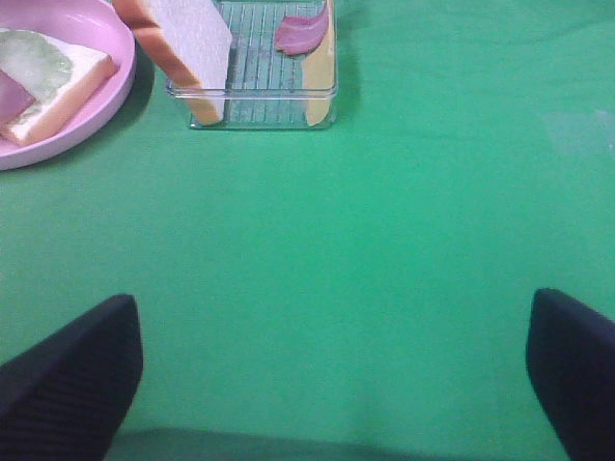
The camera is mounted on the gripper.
> how far to the plate at (102,91) from the fingertips
Answer in centimetres. Answer in a sentence.
The gap is 39.1 centimeters.
